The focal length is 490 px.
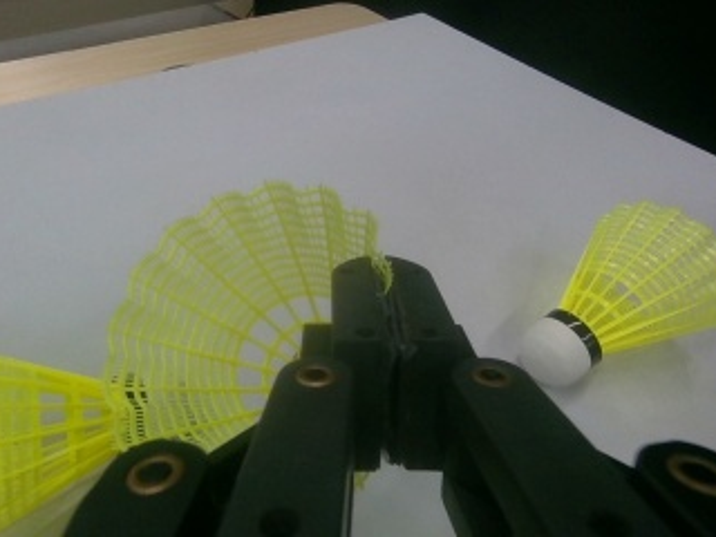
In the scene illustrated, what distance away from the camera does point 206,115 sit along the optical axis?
1.001 feet

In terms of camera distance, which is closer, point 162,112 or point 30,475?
point 30,475

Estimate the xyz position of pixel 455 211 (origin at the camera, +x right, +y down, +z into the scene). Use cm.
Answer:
(5.4, -3.2, 27.7)

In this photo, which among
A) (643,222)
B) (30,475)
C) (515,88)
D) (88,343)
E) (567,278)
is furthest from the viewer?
(515,88)

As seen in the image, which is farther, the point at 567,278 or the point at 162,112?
the point at 162,112

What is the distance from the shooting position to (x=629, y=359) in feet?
0.731

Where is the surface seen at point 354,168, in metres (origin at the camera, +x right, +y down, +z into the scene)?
(-0.003, -0.059, 0.290)

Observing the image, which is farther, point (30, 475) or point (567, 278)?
point (567, 278)

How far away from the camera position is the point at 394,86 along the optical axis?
0.373 m

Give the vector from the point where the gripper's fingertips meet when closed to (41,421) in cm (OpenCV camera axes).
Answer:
(-9.5, 3.7, 2.1)

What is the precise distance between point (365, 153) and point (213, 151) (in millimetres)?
92

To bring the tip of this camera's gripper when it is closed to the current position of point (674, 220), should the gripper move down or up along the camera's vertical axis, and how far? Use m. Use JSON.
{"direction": "up", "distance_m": 0.027}

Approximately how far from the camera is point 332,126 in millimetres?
318

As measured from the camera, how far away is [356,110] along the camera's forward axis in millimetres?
339

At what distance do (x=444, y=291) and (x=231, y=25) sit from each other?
37.0 centimetres

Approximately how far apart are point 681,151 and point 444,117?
18.0 cm

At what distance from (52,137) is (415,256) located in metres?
0.214

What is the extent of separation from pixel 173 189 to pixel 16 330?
103 millimetres

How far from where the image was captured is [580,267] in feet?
0.703

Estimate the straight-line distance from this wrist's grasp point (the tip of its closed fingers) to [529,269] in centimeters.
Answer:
16.3

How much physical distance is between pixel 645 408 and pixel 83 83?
1.329 feet

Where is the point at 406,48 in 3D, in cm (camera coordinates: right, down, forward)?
(4.1, -19.3, 42.8)

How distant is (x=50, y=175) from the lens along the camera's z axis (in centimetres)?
24.4

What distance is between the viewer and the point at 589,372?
214mm

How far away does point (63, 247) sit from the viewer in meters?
0.212

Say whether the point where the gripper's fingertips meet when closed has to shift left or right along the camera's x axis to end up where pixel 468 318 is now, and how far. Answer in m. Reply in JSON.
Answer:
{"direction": "right", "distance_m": 0.047}

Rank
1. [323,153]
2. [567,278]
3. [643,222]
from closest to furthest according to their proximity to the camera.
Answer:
1. [643,222]
2. [567,278]
3. [323,153]
